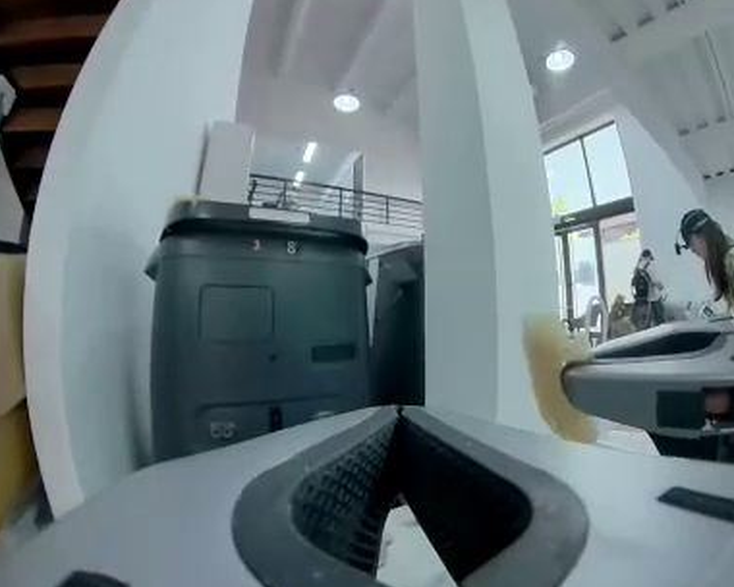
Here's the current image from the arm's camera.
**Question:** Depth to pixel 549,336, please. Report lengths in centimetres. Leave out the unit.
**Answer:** 15.8

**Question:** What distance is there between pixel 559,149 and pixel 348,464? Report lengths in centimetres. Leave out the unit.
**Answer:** 648.5

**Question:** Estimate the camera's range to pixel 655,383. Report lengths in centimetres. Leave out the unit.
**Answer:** 8.8

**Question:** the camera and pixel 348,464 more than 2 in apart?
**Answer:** yes

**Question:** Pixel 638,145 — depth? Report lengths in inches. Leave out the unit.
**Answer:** 114.4

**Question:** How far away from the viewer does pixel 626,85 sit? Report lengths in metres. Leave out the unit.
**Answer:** 1.442

